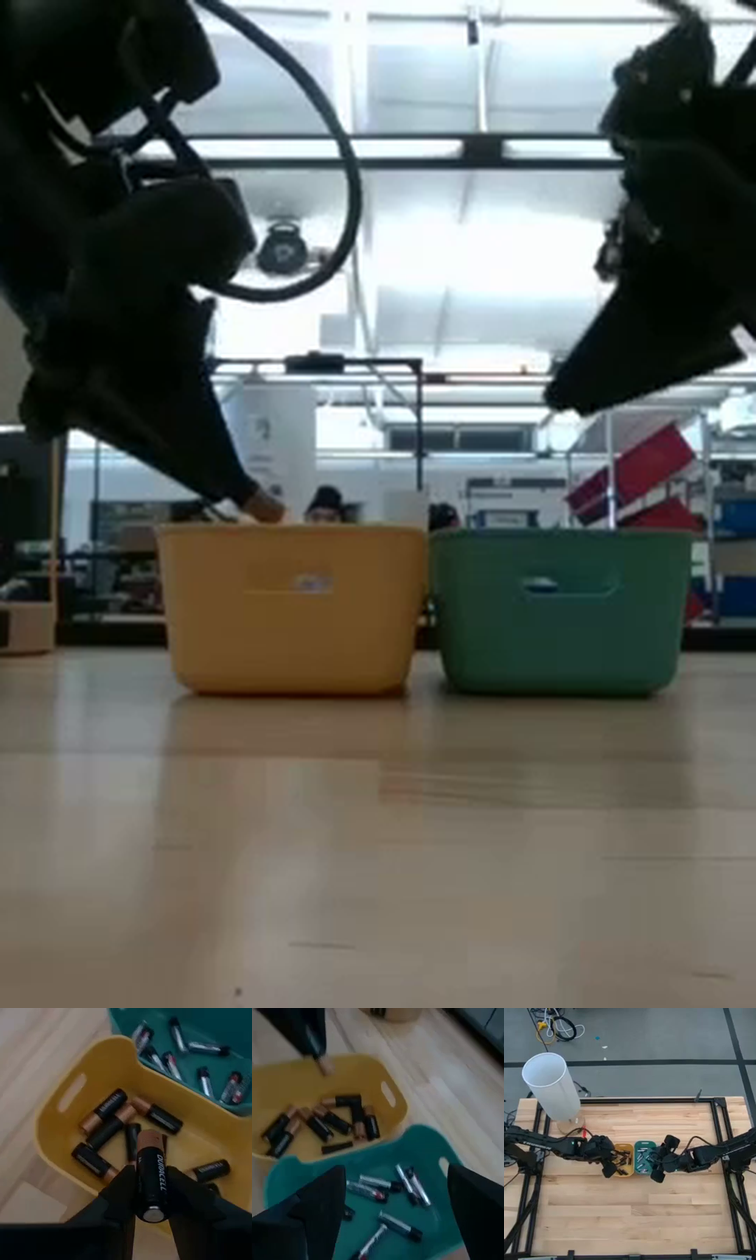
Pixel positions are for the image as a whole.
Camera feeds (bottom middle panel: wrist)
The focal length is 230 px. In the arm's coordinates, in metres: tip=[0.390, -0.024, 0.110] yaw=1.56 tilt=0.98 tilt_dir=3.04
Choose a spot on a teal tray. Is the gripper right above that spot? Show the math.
Teal tray: at (285, 1186)
Going straight down, the gripper lands at: (364, 1230)
Gap right in the image ≈ -0.066 m
Gap up in the image ≈ 0.021 m
Image right, in the arm's axes = (cos(yaw), sin(yaw)) = (cos(1.56), sin(1.56)) = (0.011, 1.000)
Image up, in the arm's axes = (-sin(yaw), cos(yaw)) = (-1.000, 0.011)
Move = gap right × image right + gap up × image up = -0.066 × (0.011, 1.000) + 0.021 × (-1.000, 0.011) = (-0.022, -0.066) m
Target = tip + move = (0.390, -0.024) + (-0.022, -0.066) = (0.368, -0.090) m
Distance to move = √((-0.022)² + (-0.066)²) = 0.070 m
Lined up (within 0.02 m)? 0.070 ≥ 0.02, so no
